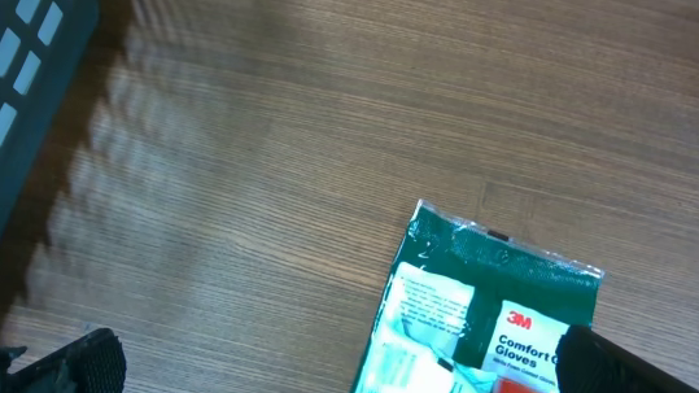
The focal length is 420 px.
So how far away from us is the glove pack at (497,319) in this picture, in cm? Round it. approx. 27cm
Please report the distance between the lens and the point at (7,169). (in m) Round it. approx. 0.26m
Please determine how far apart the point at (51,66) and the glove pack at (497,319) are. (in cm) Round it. approx. 34cm
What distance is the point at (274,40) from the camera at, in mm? approx. 331mm
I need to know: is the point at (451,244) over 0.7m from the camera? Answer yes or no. no
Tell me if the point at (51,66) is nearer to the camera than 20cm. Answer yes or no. no
